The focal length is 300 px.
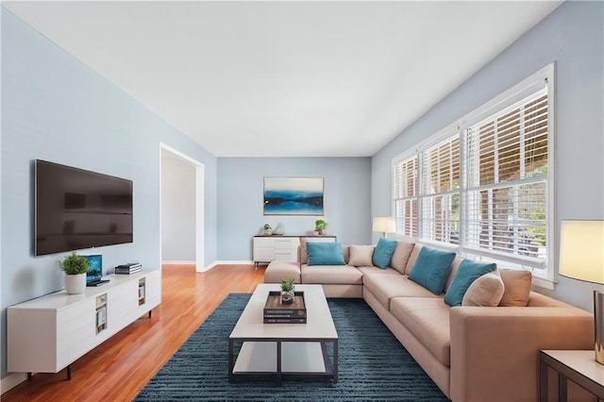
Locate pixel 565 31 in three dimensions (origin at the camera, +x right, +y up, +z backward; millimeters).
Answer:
(1748, 1122, -2020)

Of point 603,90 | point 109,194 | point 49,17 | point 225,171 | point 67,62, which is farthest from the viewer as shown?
point 225,171

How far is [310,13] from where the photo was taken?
6.91ft

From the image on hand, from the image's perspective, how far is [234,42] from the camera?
8.11 feet

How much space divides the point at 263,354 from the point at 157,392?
2.64 ft

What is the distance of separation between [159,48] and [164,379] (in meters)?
2.62

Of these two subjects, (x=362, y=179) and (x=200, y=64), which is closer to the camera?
(x=200, y=64)

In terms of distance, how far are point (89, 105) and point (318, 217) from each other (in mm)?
5311

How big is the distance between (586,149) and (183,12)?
2761 mm

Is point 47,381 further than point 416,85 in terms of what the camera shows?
No

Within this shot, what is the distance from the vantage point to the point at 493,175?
2.89 metres

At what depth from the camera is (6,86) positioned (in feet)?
6.96

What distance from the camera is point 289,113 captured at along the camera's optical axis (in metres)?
4.21

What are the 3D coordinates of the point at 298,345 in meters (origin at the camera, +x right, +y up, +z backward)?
(-0.03, -1.27, -2.66)

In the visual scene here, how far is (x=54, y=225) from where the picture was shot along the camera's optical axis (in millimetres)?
2473

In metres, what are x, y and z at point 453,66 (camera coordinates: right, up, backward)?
(1.43, 1.27, -2.87)

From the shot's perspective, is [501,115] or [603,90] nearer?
[603,90]

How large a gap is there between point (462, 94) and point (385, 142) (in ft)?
8.82

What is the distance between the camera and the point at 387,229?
16.6 feet

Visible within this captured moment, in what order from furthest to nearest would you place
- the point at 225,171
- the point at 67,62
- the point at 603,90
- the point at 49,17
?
the point at 225,171 > the point at 67,62 > the point at 49,17 > the point at 603,90

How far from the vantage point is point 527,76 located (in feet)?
7.78

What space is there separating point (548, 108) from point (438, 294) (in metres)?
1.84

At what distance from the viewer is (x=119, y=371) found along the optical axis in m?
2.40
